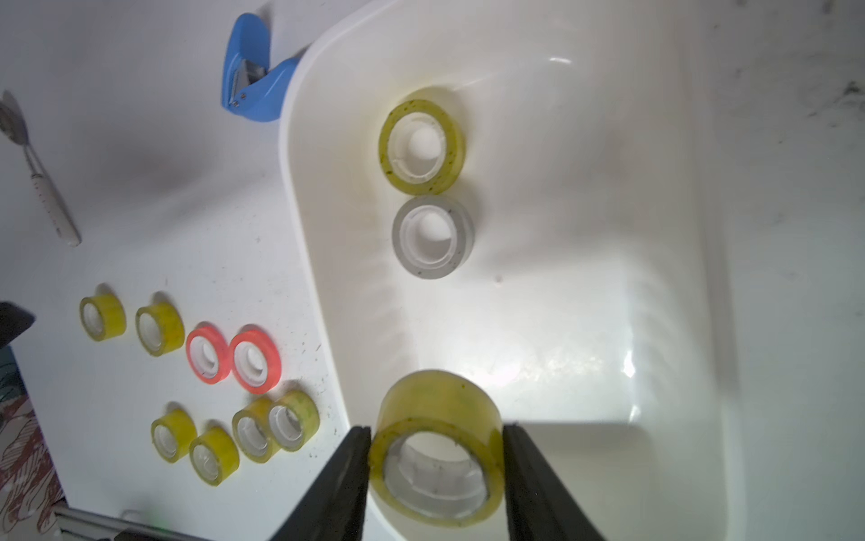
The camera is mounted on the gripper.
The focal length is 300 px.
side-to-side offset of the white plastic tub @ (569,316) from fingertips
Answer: Roughly 3 inches right.
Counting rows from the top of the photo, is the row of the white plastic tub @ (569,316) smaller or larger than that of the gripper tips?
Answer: The row number is smaller for the white plastic tub @ (569,316).
